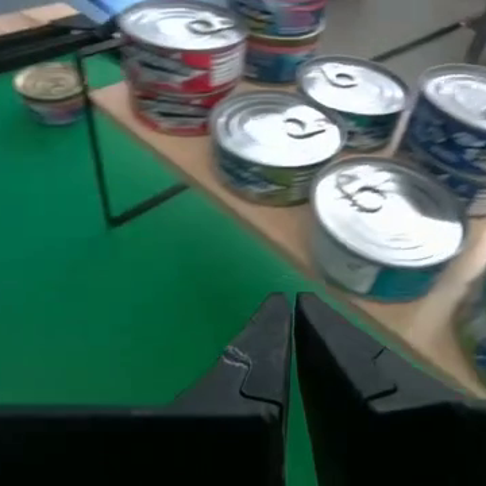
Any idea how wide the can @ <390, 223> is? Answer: 8.0 centimeters
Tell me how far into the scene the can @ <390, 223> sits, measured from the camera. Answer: 22.6 centimeters
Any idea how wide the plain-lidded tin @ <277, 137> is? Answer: 7.6 centimeters
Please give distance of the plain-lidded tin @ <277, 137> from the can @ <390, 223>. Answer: 8.8 centimeters
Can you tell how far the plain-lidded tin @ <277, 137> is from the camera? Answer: 26.7 centimeters
